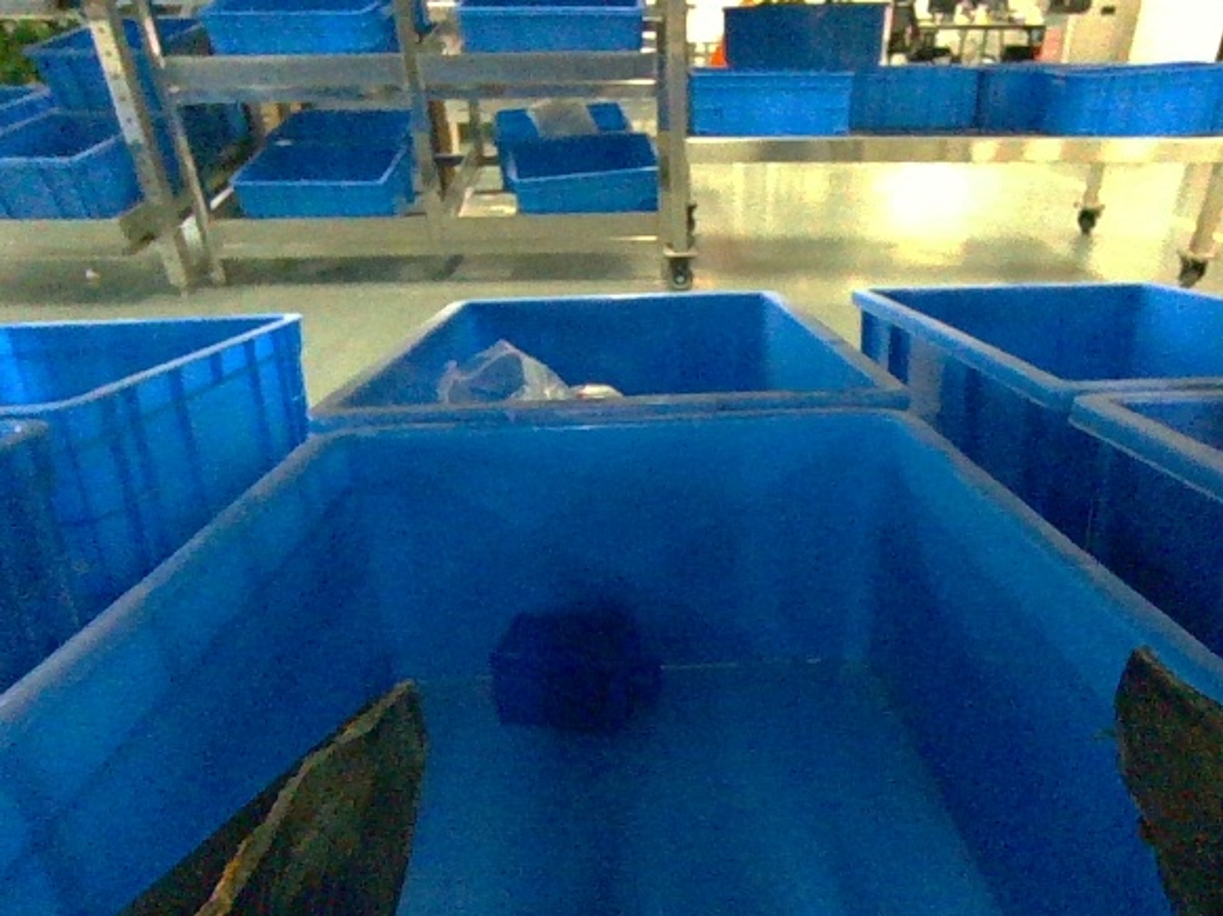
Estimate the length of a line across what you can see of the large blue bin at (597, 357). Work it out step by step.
True size ≈ 33.7 cm
Edge pixels: (380, 365), (853, 349)
Size in pixels = √((853 - 380)² + (365 - 349)²) = 473 px
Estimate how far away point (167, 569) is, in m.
0.29
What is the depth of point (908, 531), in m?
0.43
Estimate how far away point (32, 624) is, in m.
0.48
